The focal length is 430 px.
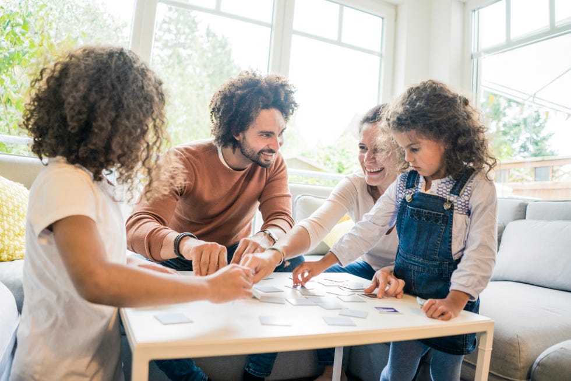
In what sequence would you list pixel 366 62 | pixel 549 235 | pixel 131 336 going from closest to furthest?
pixel 131 336
pixel 549 235
pixel 366 62

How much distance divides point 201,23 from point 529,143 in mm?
2722

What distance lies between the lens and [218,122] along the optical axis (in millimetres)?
1802

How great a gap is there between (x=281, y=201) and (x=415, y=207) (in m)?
0.63

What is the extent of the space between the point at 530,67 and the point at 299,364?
3116 mm

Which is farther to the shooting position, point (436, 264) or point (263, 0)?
point (263, 0)

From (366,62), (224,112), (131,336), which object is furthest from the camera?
(366,62)

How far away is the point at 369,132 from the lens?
171 centimetres

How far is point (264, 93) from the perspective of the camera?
1.76 metres

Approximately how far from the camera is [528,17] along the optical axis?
3.47 metres

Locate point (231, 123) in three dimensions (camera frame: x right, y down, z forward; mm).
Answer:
(-219, -274, 1750)

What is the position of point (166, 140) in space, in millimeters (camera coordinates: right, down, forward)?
(-301, -127, 1085)

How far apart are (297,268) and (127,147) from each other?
586 mm

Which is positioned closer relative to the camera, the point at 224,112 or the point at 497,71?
the point at 224,112

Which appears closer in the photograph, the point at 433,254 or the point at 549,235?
the point at 433,254

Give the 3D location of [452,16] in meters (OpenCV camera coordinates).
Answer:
(1.52, -1.59, 3.91)

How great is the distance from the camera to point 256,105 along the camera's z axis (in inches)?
68.3

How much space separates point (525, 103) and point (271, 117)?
261 cm

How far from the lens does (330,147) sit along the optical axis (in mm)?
3891

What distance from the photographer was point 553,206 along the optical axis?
7.59ft

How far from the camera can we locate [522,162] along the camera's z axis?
3352 millimetres

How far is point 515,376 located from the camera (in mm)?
1314

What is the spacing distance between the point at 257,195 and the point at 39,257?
104 cm
